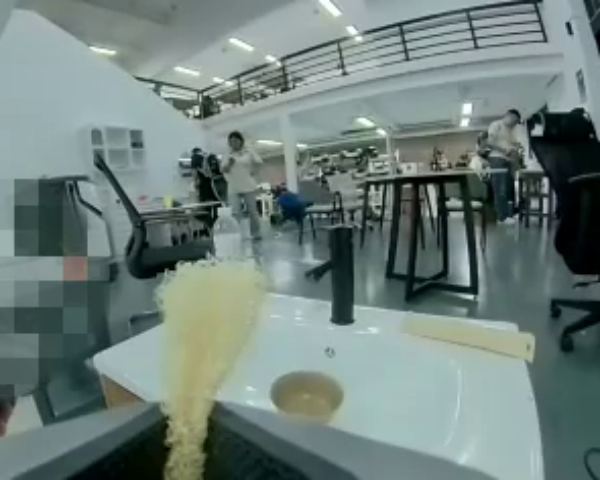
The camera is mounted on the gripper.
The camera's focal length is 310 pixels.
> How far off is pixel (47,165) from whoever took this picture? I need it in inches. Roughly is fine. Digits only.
107
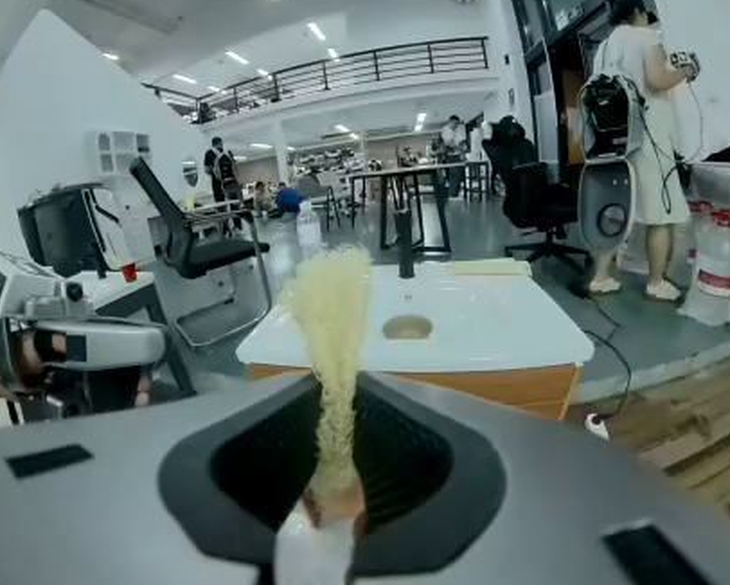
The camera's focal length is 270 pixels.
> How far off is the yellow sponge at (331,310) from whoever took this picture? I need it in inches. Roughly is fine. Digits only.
4
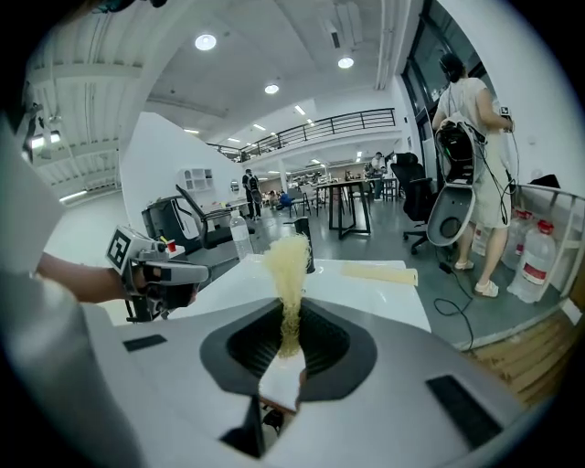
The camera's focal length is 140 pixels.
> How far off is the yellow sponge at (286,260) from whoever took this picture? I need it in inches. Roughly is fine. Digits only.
4
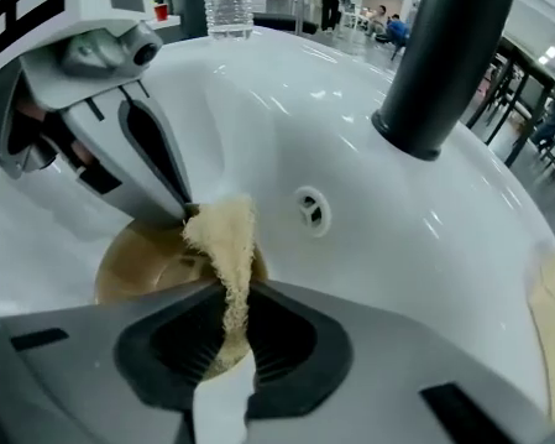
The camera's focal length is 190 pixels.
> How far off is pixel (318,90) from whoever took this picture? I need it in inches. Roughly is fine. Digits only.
4
